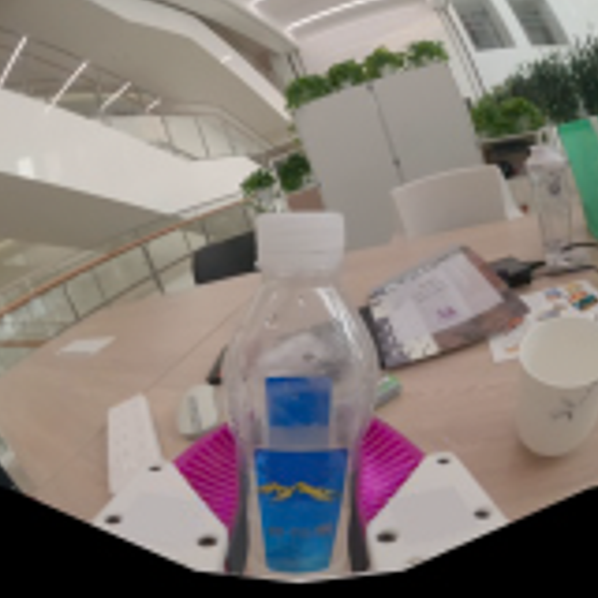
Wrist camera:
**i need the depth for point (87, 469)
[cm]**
35.5

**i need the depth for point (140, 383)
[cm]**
60.5

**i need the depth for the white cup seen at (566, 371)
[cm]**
20.5

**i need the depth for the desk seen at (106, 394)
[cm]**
60.0

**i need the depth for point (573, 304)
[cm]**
34.0

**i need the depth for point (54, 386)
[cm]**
74.5

